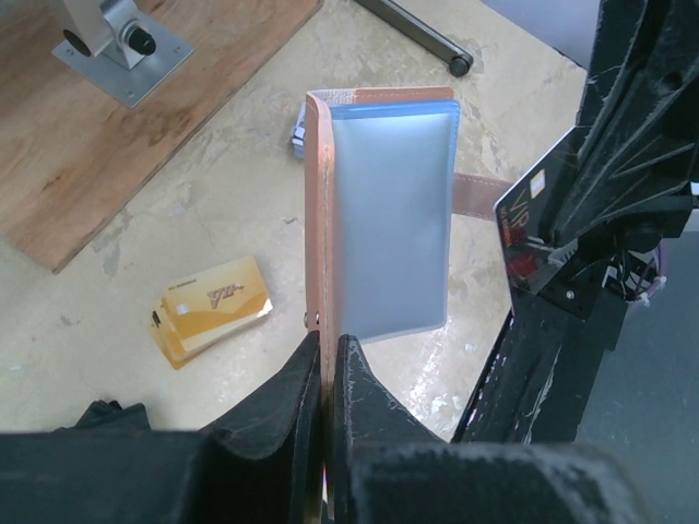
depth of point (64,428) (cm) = 38
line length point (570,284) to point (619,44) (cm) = 37
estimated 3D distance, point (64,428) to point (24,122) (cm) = 29
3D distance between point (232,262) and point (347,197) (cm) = 30
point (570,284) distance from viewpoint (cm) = 53
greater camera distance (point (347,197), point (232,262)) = point (232,262)
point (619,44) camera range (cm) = 20
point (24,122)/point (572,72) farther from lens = point (572,72)
